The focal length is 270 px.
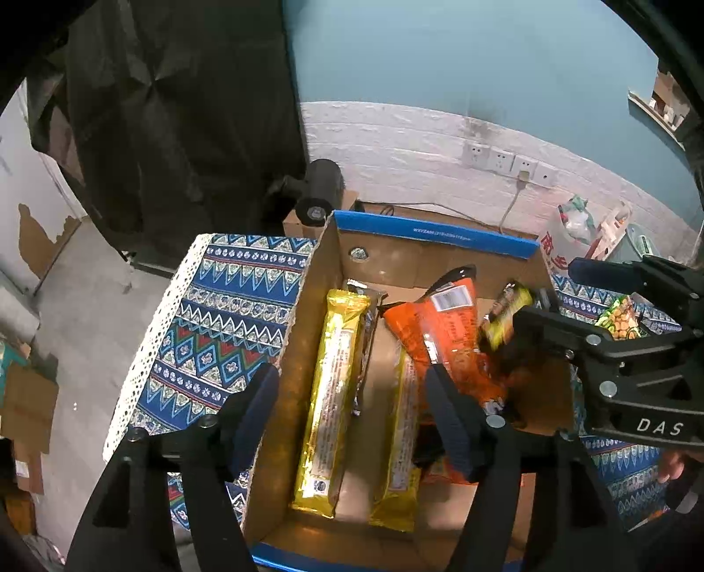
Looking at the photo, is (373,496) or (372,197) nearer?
(373,496)

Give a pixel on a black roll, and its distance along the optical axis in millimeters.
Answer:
(319, 194), 722 millimeters

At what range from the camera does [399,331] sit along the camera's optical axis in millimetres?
232

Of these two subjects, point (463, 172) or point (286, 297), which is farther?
point (463, 172)

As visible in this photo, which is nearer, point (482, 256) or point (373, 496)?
point (373, 496)

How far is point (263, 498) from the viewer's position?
144 mm

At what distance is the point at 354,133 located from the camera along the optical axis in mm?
727

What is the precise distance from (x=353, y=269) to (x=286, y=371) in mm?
177

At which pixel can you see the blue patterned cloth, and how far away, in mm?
[211,317], 329 mm

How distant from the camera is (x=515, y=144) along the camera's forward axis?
605 millimetres

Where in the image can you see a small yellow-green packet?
(506, 317)

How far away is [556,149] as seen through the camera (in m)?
0.56

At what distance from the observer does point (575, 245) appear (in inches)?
22.79

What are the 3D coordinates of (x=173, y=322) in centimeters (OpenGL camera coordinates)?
(-24.8, -3.7, -32.0)

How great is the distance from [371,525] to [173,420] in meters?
0.25

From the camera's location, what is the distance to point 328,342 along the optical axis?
0.786 ft

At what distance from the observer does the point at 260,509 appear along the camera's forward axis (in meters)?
0.14

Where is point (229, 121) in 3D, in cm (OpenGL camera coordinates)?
(-24.4, 35.2, -41.9)

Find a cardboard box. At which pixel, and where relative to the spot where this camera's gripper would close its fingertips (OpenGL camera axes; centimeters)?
(308, 282), offset (-3.4, 4.6, -9.0)

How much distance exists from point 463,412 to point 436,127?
0.81 m

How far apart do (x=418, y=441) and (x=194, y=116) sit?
56.0 cm
